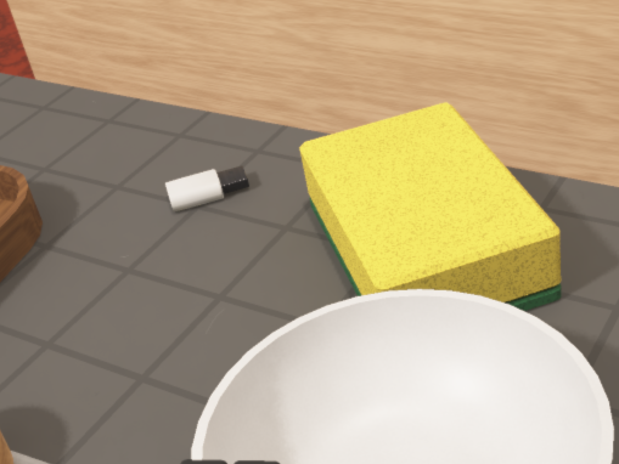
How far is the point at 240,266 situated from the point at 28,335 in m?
0.084

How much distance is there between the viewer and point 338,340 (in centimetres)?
32.0

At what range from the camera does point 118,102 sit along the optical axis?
20.97 inches

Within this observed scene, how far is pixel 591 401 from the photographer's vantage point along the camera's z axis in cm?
27.2

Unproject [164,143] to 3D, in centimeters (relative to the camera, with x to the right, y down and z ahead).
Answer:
(-6.9, -4.2, 49.0)

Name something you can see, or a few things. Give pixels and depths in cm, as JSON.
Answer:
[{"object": "bowl", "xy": [417, 409], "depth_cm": 31.6}, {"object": "USB stick", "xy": [204, 187], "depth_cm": 43.6}, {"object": "sponge", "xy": [431, 211], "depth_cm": 35.5}]

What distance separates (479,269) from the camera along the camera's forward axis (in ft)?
1.098

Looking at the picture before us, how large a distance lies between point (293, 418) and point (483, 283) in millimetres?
80

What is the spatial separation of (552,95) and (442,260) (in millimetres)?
396

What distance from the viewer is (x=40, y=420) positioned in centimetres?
35.0

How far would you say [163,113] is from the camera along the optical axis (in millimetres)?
515

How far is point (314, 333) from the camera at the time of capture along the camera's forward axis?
12.47 inches

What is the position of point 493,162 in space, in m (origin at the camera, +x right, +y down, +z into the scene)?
(0.068, -0.026, 0.374)

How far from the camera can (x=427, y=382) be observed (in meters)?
0.318

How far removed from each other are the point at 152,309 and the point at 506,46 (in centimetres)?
39.3
